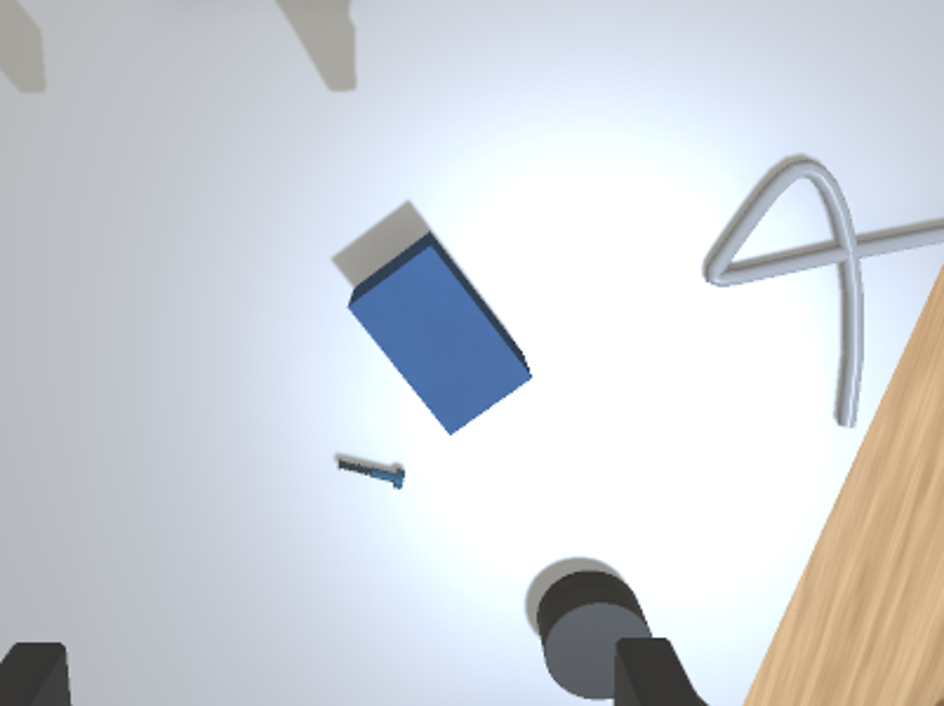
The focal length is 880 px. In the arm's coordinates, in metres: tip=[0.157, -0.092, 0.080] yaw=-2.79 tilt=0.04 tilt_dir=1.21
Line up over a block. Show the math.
Block: pixel (439, 335)
Spot straight below the gripper: (389, 341)
Offset right in the picture ≈ 0.018 m
Offset up in the picture ≈ 0.002 m
Picture right, in the arm's axes = (cos(yaw), sin(yaw)) = (cos(-2.79), sin(-2.79)) = (-0.939, -0.344)
Picture up, in the arm's axes = (-sin(yaw), cos(yaw)) = (0.344, -0.939)
Move = offset right · picture right + offset up · picture up = 0.018 · (-0.939, -0.344) + 0.002 · (0.344, -0.939) = (-0.016, -0.008) m
New position = tip + move = (0.157, -0.092) + (-0.016, -0.008) = (0.141, -0.100) m
Distance to move = √((-0.016)² + (-0.008)²) = 0.018 m
Lined up already (within 0.02 m)? 0.018 < 0.02, so yes
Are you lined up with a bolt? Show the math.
Bolt: pixel (375, 474)
Spot straight below the gripper: (389, 341)
Offset right in the picture ≈ -0.008 m
Offset up in the picture ≈ -0.061 m
Picture right, in the arm's axes = (cos(yaw), sin(yaw)) = (cos(-2.79), sin(-2.79)) = (-0.939, -0.344)
Picture up, in the arm's axes = (-sin(yaw), cos(yaw)) = (0.344, -0.939)
Move = offset right · picture right + offset up · picture up = -0.008 · (-0.939, -0.344) + (-0.061) · (0.344, -0.939) = (-0.013, 0.060) m
New position = tip + move = (0.157, -0.092) + (-0.013, 0.060) = (0.144, -0.032) m
Distance to move = √((-0.013)² + 0.060²) = 0.061 m
Lined up (within 0.02 m)? 0.061 ≥ 0.02, so no
